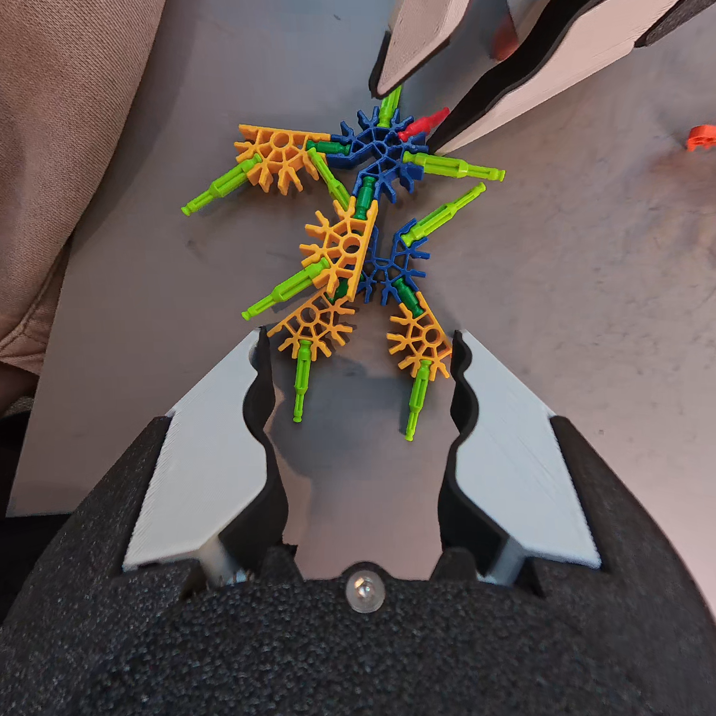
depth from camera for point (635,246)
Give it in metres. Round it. Its depth is about 0.15 metres.
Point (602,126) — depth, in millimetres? 143 millimetres from the camera.
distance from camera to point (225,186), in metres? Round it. 0.14 metres or so.
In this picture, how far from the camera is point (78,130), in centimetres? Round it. That's 13 centimetres.
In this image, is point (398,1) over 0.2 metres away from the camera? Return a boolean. false
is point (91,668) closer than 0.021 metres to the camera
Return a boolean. false
